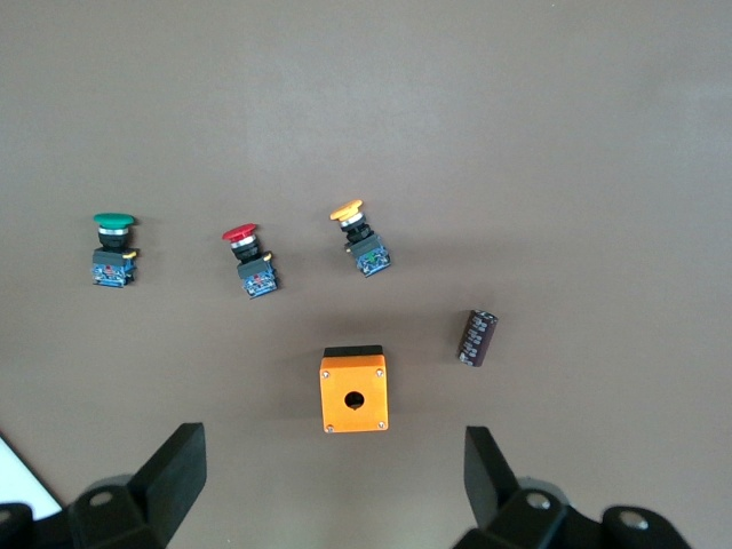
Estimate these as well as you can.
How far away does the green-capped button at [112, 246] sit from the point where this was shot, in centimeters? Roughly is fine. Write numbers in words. forty-nine centimetres
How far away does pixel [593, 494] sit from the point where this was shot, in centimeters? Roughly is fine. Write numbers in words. sixty centimetres
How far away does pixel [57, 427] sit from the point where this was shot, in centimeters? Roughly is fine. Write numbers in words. fifty-six centimetres
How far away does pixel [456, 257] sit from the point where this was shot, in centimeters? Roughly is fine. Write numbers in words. fifty-two centimetres
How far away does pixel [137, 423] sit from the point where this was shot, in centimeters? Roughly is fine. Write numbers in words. fifty-six centimetres
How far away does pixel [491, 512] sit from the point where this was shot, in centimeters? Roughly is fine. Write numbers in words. twelve centimetres
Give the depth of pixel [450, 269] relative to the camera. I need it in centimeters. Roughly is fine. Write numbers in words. fifty-two centimetres
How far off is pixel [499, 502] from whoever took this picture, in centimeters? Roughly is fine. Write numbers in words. eleven centimetres
